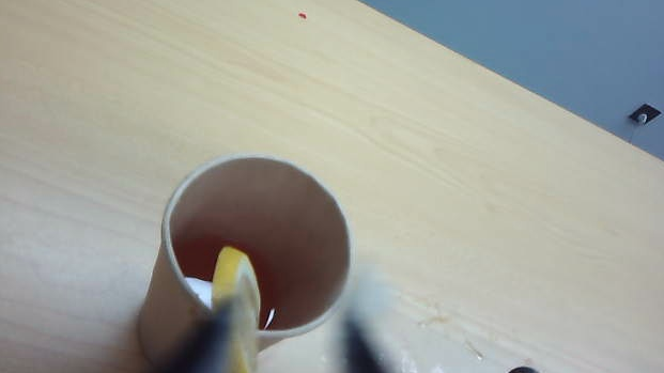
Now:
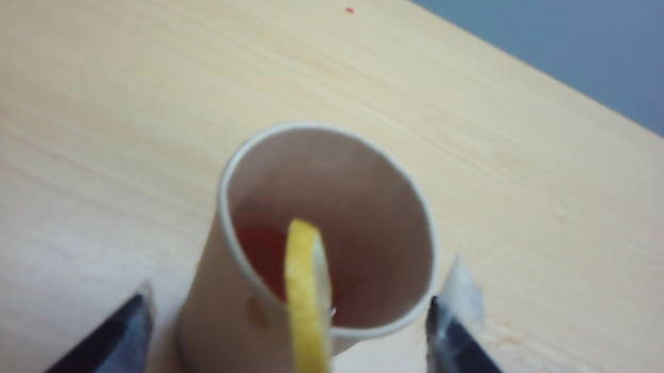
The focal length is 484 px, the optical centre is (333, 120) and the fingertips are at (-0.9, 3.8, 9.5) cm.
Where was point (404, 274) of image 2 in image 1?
[327, 277]
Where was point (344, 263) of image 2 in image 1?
[281, 265]
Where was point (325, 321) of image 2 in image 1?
[251, 333]
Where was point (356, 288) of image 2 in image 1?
[291, 286]
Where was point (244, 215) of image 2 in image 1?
[193, 230]
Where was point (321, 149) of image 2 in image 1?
[258, 174]
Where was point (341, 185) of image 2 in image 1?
[277, 202]
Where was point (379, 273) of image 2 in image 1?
[308, 274]
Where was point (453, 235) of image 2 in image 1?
[390, 227]
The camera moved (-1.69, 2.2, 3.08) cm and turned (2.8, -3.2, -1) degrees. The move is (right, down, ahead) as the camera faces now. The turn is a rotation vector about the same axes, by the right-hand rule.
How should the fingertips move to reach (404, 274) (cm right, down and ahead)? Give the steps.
In image 1: (327, 277)
Lens distortion: small
Corrected for the turn = (327, 277) rotated by (-2.8, 3.2, 1) degrees = (351, 304)
Shift in x = 351 - 404 = -53 px
Pixels from centre = 351 - 333 = 18 px
Depth = (focal length · move right - pixels from centre · move ahead) / shift = (484 · (-1.69) - 18 · 3.08) / (-53) = (-817.96 - 55.44) / (-53) = -873.4 / (-53) = 16.5 cm
Right of the camera = (x - centre x) · depth / focal length = (404 - 333) · 16.5 / 484 = 2.4 cm
Down from the camera = (y - centre y) · depth / focal length = (274 - 120) · 16.5 / 484 = 5.2 cm
From the fingertips = (right, down, depth) - fingertips = (2.4, 5.2, 16.5) - (-0.9, 3.8, 9.5) = (3.3, 1.4, 7.0) cm
Would the fingertips close on that exact spot? no
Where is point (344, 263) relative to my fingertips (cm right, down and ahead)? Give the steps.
In image 1: (281, 265)
Lens distortion: small
Corrected for the turn = (281, 265) rotated by (-2.8, 3.2, 1) degrees = (305, 290)
Shift in x = 305 - 344 = -39 px
Pixels from centre = 305 - 333 = -28 px
Depth = (focal length · move right - pixels from centre · move ahead) / shift = (484 · (-1.69) - (-28) · 3.08) / (-39) = (-817.96 - (-86.24)) / (-39) = -731.72 / (-39) = 18.8 cm
Right of the camera = (x - centre x) · depth / focal length = (344 - 333) · 18.8 / 484 = 0.4 cm
Down from the camera = (y - centre y) · depth / focal length = (263 - 120) · 18.8 / 484 = 5.6 cm
From the fingertips = (right, down, depth) - fingertips = (0.4, 5.6, 18.8) - (-0.9, 3.8, 9.5) = (1.3, 1.8, 9.3) cm
Would the fingertips close on that exact spot? no
